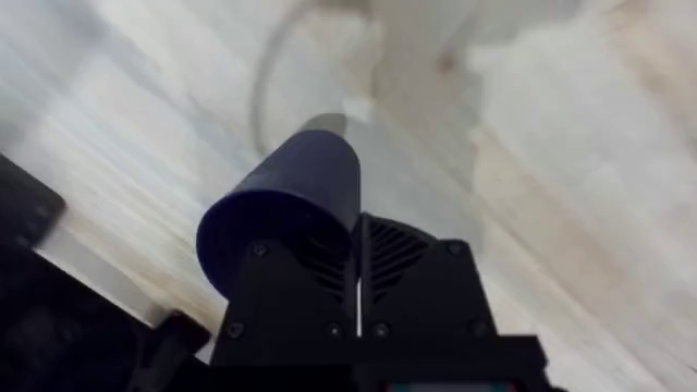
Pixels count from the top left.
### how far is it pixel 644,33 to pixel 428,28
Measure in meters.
Just about 0.141 meters.

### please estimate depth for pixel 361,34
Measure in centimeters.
I'd estimate 27.1 centimeters.

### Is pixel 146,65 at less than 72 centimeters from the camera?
Yep.

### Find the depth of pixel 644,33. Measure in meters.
Pixel 644,33 sits about 0.262 meters away.

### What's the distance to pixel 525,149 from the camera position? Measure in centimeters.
It's about 30.1 centimeters away.

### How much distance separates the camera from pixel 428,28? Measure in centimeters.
The depth is 26.7 centimeters.

